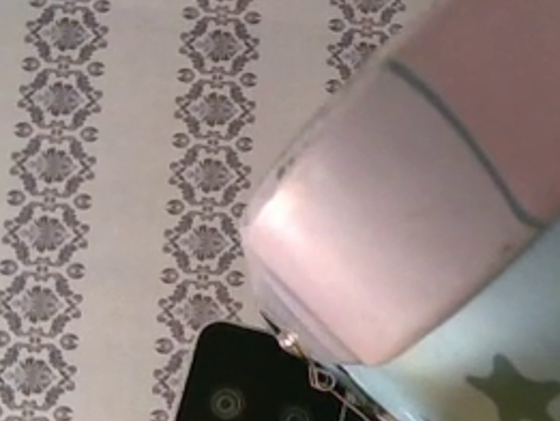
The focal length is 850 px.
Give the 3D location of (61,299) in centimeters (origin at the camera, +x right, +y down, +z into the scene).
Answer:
(-18.2, 7.5, 73.1)

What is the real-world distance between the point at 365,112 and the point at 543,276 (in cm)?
1.8

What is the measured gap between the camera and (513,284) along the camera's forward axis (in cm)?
6.2

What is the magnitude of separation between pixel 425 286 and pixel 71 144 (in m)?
0.72

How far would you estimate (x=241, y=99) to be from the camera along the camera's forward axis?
0.77 m

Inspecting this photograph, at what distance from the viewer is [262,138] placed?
76.0 centimetres

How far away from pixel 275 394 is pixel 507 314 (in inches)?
6.24

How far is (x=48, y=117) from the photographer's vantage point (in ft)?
2.50

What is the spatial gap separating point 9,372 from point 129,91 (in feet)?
0.85

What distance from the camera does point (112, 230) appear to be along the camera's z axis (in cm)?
74.3

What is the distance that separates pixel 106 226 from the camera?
2.440 ft

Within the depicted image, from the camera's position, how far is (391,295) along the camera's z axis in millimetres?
64

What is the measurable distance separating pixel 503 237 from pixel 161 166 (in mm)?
705

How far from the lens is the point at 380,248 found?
6.3 cm

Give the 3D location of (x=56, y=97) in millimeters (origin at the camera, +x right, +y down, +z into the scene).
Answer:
(-192, -98, 765)

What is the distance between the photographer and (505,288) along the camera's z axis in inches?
2.45

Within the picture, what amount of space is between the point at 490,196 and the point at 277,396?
0.16 m

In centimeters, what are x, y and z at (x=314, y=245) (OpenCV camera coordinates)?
(0.3, 0.3, 6.5)
